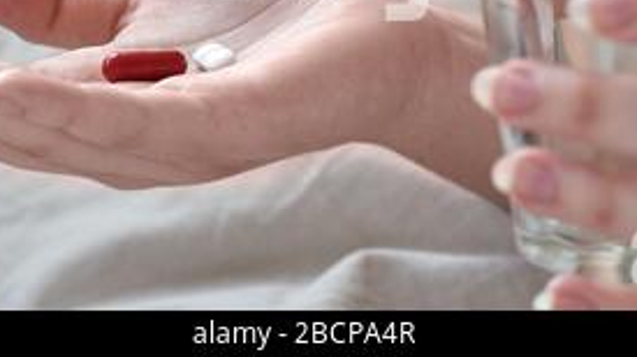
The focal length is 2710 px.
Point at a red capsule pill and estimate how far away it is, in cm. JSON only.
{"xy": [144, 66], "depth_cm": 63.2}
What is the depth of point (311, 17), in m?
0.672
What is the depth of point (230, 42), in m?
0.661
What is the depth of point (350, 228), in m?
0.678
